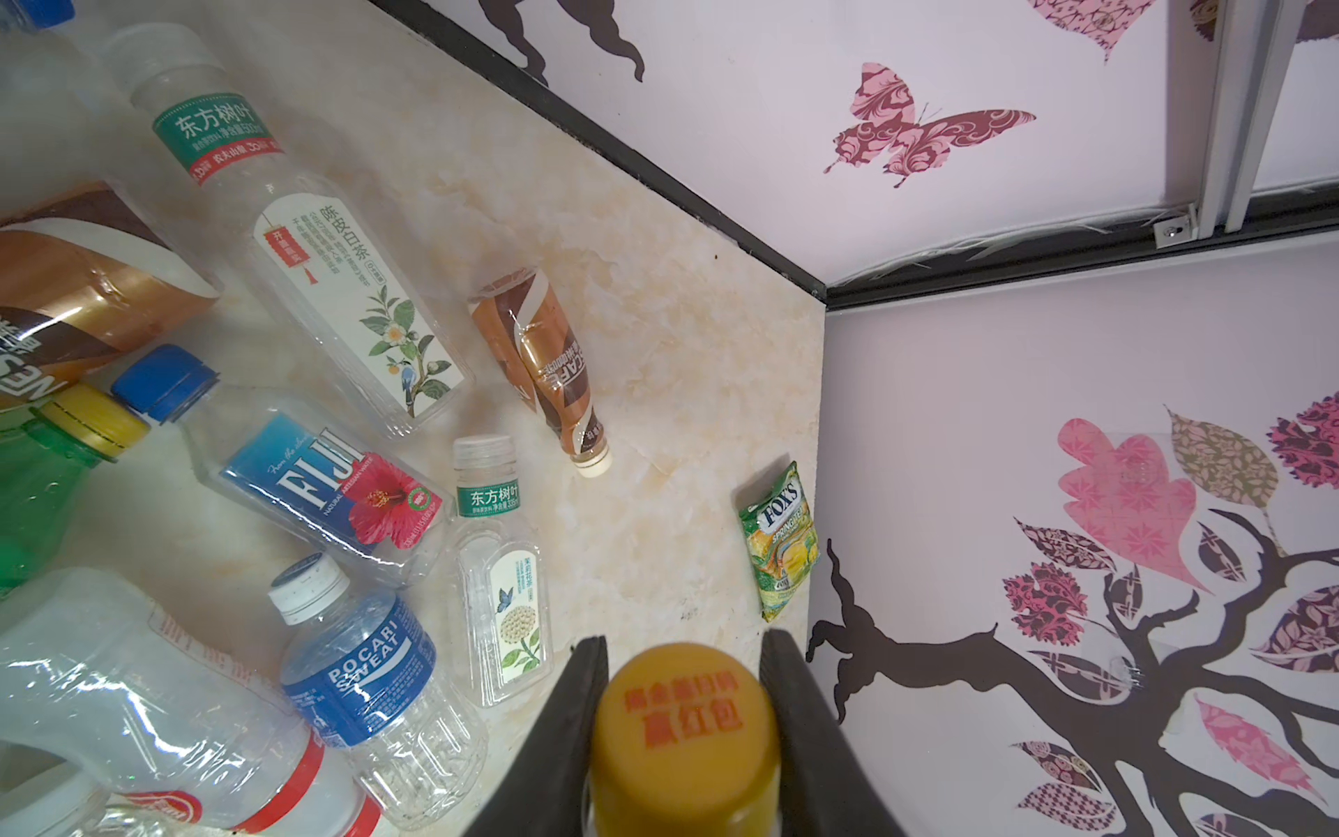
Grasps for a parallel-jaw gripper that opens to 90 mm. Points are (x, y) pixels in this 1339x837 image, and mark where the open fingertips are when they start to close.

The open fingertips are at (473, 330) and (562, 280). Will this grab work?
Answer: No

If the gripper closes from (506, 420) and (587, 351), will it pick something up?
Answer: Yes

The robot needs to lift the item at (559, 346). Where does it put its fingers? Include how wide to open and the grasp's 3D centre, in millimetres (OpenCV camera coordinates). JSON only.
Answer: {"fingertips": [[499, 402], [573, 326]], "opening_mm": 84, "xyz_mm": [-105, -26, 354]}

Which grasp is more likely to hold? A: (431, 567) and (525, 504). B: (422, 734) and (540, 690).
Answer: A

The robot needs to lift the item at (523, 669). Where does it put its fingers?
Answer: [[432, 577], [547, 557]]

